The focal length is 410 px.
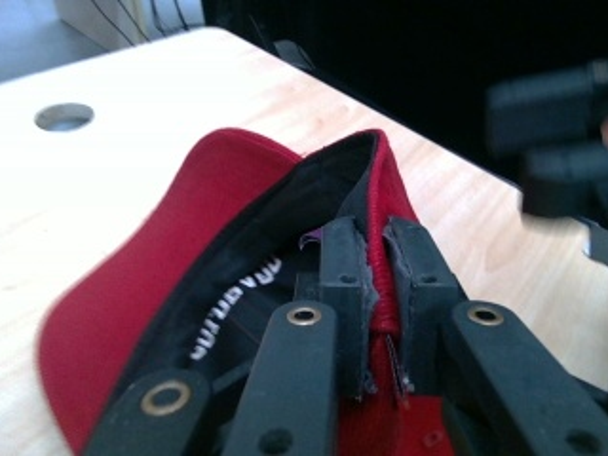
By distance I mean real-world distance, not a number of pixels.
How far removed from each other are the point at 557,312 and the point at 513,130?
0.642 ft

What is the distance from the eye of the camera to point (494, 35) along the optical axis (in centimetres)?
83.2

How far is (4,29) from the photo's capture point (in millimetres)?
1607

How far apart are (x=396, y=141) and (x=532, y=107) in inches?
10.51

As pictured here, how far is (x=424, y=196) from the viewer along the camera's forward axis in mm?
369

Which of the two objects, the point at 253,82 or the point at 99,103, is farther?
the point at 253,82

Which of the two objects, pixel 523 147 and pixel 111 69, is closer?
pixel 523 147

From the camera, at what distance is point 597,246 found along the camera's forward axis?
13.65 inches

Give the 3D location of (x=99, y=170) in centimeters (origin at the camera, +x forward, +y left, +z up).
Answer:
(35.0, 16.8, 4.8)

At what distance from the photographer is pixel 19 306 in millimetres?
262

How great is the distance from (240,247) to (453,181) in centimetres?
27.7

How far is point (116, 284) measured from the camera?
0.260 m

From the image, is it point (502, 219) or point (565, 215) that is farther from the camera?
point (502, 219)

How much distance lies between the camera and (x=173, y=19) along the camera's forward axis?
1.539 meters

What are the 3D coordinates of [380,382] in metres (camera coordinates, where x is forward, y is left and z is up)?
(0.084, -0.016, -0.032)

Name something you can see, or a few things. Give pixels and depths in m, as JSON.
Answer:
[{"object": "cap", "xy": [133, 285], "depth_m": 0.257}]

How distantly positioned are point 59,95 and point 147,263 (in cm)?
25.6

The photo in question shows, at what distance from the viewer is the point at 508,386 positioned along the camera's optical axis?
0.051 metres
